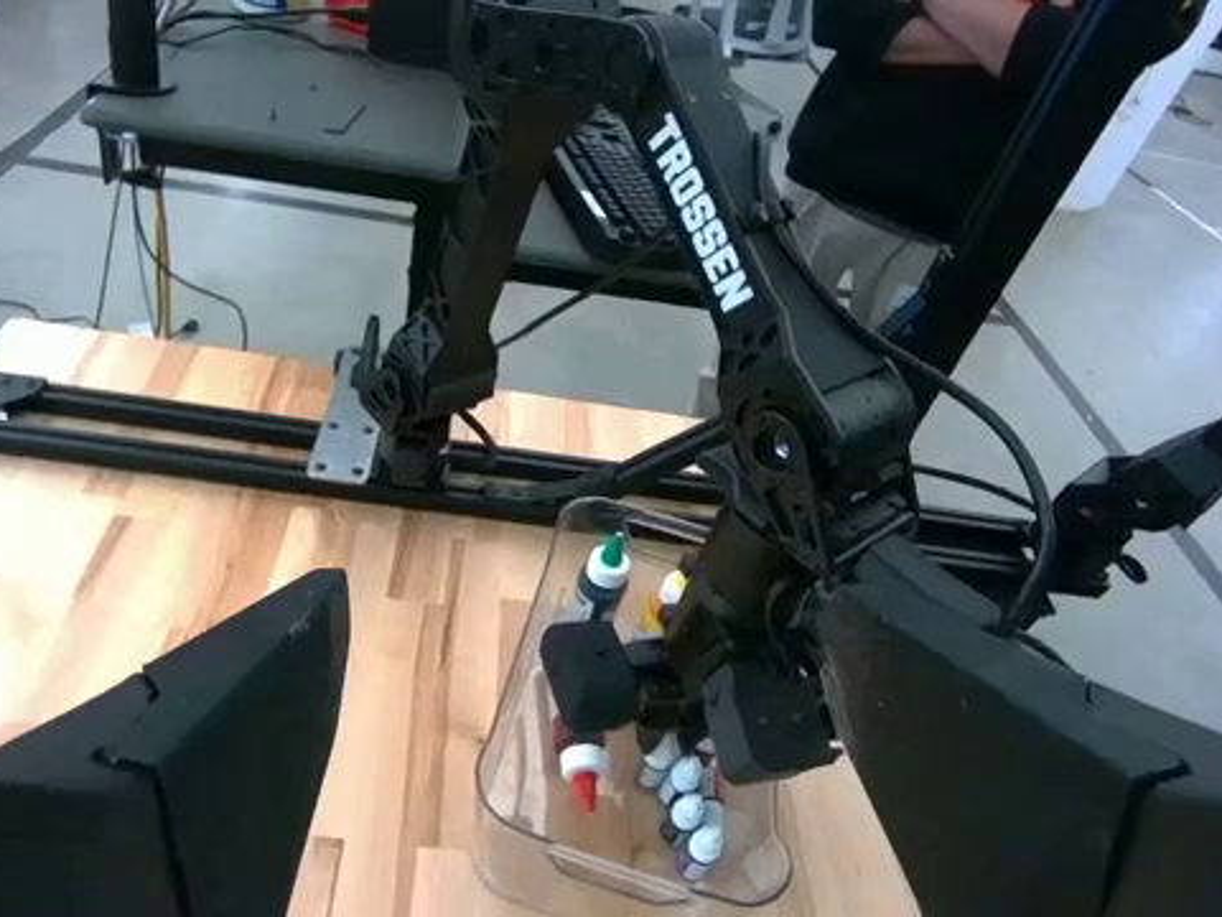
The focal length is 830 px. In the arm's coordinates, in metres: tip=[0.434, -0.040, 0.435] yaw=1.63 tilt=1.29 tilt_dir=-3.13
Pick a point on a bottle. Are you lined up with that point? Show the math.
Bottle: pixel (604, 574)
Spot straight below the gripper: below the image
Error right in the image ≈ 0.095 m
Error up in the image ≈ 0.317 m
Image right, in the arm's axes = (cos(yaw), sin(yaw)) = (cos(1.63), sin(1.63)) = (-0.059, 0.998)
Image up, in the arm's axes = (-sin(yaw), cos(yaw)) = (-0.998, -0.059)
Move = error right × image right + error up × image up = 0.095 × (-0.059, 0.998) + 0.317 × (-0.998, -0.059) = (-0.322, 0.076) m
Target = tip + move = (0.434, -0.040) + (-0.322, 0.076) = (0.112, 0.036) m
Distance to move = √((-0.322)² + 0.076²) = 0.331 m
Lined up (within 0.02 m)? 0.331 ≥ 0.02, so no
